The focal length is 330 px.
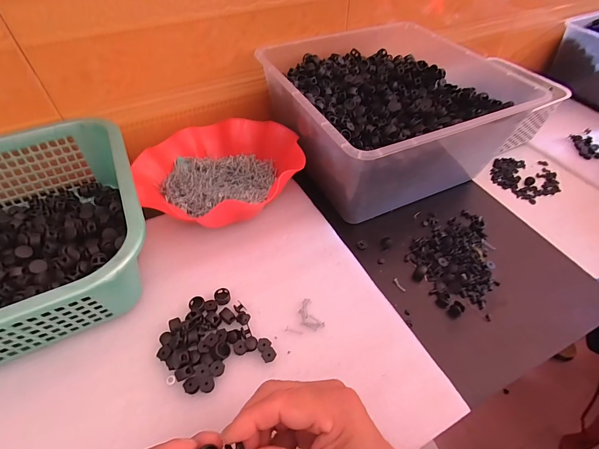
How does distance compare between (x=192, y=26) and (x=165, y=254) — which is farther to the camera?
(x=192, y=26)

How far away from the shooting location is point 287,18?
506 mm

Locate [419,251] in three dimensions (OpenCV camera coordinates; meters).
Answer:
(0.154, 0.034, 0.421)

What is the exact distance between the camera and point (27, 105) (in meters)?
0.423

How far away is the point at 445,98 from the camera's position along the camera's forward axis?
512 millimetres

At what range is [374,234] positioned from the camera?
445 millimetres

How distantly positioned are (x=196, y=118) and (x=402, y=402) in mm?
494

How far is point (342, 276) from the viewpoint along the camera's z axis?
0.381 metres

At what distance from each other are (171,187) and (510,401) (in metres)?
1.188

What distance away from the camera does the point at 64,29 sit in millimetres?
392

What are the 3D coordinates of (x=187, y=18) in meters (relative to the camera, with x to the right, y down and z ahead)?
(-0.151, -0.277, 0.441)

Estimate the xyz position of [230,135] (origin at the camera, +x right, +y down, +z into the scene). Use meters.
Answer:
(-0.110, -0.143, 0.524)

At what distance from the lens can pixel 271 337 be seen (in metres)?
0.342

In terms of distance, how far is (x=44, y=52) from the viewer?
1.299ft

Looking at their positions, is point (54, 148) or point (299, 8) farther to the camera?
point (299, 8)

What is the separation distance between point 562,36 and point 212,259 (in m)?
1.112

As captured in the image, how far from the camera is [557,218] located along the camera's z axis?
2.223 feet

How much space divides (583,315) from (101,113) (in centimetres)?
66.8

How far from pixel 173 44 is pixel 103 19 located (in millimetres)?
83

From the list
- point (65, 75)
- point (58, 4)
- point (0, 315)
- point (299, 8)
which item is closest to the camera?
point (0, 315)

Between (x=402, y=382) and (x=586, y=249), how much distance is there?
0.584 meters

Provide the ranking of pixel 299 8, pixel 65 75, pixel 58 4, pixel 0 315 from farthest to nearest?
pixel 299 8 → pixel 65 75 → pixel 58 4 → pixel 0 315

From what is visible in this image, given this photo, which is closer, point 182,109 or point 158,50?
point 158,50
